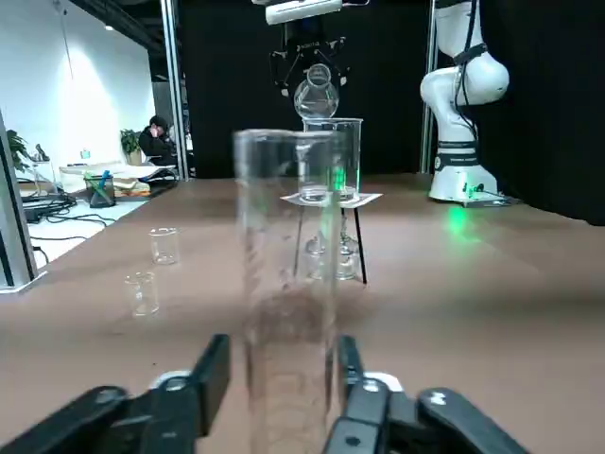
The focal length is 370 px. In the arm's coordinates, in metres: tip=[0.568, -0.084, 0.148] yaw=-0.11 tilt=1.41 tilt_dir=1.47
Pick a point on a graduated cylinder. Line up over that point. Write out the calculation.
Graduated cylinder: pixel (285, 283)
Spot straight below the gripper: (284, 351)
Error right in the image ≈ 0.004 m
Error up in the image ≈ -0.025 m (measured in the arm's xy plane; from this camera angle, the point appears above the landing spot)
Image right, in the arm's axes = (cos(yaw), sin(yaw)) = (cos(-0.11), sin(-0.11)) = (0.994, -0.110)
Image up, in the arm's axes = (-sin(yaw), cos(yaw)) = (0.110, 0.994)
Move = error right × image right + error up × image up = 0.004 × (0.994, -0.110) + (-0.025) × (0.110, 0.994) = (0.001, -0.025) m
New position = tip + move = (0.568, -0.084) + (0.001, -0.025) = (0.569, -0.109) m
Distance to move = √(0.001² + (-0.025)²) = 0.025 m
Lined up before moving (within 0.02 m)? 0.025 ≥ 0.02, so no
